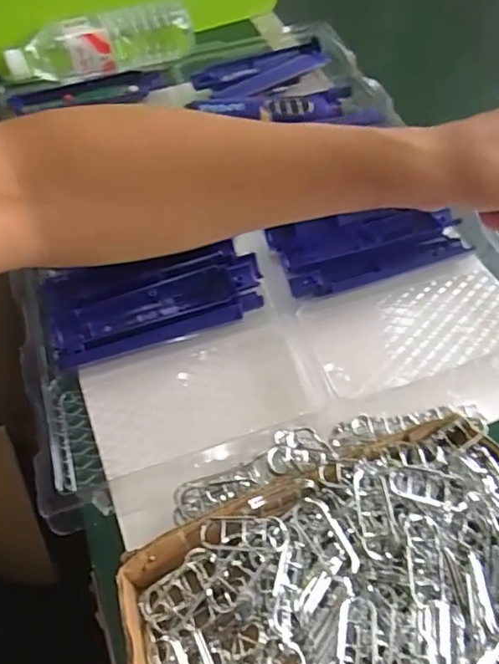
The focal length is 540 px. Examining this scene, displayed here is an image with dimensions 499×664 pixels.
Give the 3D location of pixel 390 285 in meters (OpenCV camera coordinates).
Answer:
(0.130, -0.042, 0.492)

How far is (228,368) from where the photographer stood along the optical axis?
46.6 centimetres

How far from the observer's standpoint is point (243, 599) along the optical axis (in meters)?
0.328

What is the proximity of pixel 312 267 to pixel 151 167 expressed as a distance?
21.2 centimetres

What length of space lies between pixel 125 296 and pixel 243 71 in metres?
0.422

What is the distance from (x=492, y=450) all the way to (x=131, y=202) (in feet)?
0.939

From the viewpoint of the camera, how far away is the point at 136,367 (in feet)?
1.536

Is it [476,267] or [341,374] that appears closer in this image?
[341,374]

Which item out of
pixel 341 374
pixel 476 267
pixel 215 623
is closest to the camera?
pixel 215 623

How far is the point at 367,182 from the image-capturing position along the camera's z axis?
13.43 inches

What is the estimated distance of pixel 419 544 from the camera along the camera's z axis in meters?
0.322

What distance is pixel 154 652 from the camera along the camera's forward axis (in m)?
0.308

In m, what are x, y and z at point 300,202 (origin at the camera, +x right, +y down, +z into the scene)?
(0.034, -0.083, 0.356)

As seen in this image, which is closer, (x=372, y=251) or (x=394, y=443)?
(x=394, y=443)

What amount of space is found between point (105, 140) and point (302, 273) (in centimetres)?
22.7

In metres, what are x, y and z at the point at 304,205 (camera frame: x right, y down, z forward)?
(0.036, -0.082, 0.358)

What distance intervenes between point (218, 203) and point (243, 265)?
137mm

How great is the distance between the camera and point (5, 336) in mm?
559

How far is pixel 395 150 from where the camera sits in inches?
12.89

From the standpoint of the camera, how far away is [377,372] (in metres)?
0.438

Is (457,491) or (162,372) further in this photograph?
(162,372)

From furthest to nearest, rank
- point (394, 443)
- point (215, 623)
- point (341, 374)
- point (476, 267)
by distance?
point (476, 267) → point (341, 374) → point (394, 443) → point (215, 623)

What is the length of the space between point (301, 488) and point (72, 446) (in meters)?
0.186
